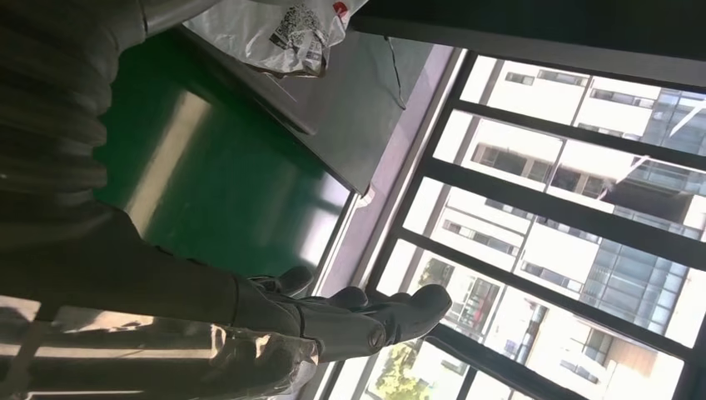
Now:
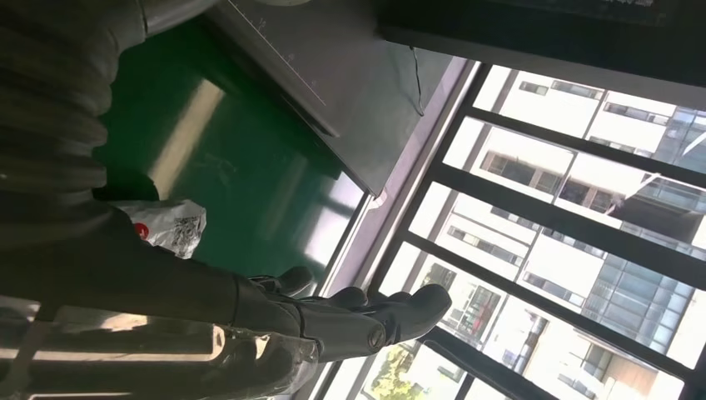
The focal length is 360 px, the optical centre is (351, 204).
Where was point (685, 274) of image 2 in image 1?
[679, 255]
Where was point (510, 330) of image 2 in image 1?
[511, 320]
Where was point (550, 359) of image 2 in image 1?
[552, 346]
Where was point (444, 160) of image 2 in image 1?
[435, 154]
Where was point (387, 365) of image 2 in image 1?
[391, 362]
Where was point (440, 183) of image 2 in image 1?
[432, 178]
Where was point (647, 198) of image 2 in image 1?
[637, 181]
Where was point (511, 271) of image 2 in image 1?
[508, 261]
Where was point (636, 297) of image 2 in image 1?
[632, 279]
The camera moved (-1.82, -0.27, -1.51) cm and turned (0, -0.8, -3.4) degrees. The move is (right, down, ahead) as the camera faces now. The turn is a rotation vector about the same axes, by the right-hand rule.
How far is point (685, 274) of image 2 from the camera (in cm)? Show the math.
Match in image 1: (679, 255)
Lens distortion: small
Without the rotation = (679, 255) rotated by (0, 0.8, 3.4) degrees = (685, 275)
Parallax in y = 275 − 274 = 1 px, too small to triangulate
Depth by eye ≈ 240.0 cm
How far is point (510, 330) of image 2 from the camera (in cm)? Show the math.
Match in image 1: (511, 320)
Lens distortion: small
Without the rotation = (511, 320) rotated by (0, 0.8, 3.4) degrees = (510, 330)
Parallax in x = 510 − 510 = 0 px, too small to triangulate
Depth by eye ≈ 269.1 cm
